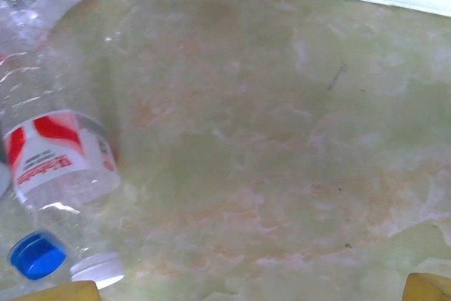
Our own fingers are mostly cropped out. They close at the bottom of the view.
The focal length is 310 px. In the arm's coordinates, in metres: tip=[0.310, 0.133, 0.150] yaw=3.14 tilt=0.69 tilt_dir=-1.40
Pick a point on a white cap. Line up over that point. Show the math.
White cap: at (101, 268)
Spot straight below the gripper: (278, 267)
Error right in the picture ≈ -0.114 m
Error up in the picture ≈ 0.003 m
Picture right, in the arm's axes = (cos(yaw), sin(yaw)) = (cos(3.14), sin(3.14)) = (-1.000, 0.002)
Picture up, in the arm's axes = (-sin(yaw), cos(yaw)) = (-0.002, -1.000)
Move = error right * picture right + error up * picture up = -0.114 * (-1.000, 0.002) + 0.003 * (-0.002, -1.000) = (0.114, -0.003) m
Target = tip + move = (0.310, 0.133) + (0.114, -0.003) = (0.424, 0.130) m
Length of the move = sqrt(0.114^2 + (-0.003)^2) = 0.114 m
Lined up before moving (within 0.02 m)? 0.114 >= 0.02, so no
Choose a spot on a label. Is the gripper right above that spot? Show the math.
Label: at (58, 143)
Spot straight below the gripper: (278, 267)
Error right in the picture ≈ -0.139 m
Error up in the picture ≈ 0.085 m
Picture right, in the arm's axes = (cos(yaw), sin(yaw)) = (cos(3.14), sin(3.14)) = (-1.000, 0.002)
Picture up, in the arm's axes = (-sin(yaw), cos(yaw)) = (-0.002, -1.000)
Move = error right * picture right + error up * picture up = -0.139 * (-1.000, 0.002) + 0.085 * (-0.002, -1.000) = (0.139, -0.085) m
Target = tip + move = (0.310, 0.133) + (0.139, -0.085) = (0.449, 0.048) m
Length of the move = sqrt(0.139^2 + (-0.085)^2) = 0.163 m
Lined up (within 0.02 m)? 0.163 >= 0.02, so no
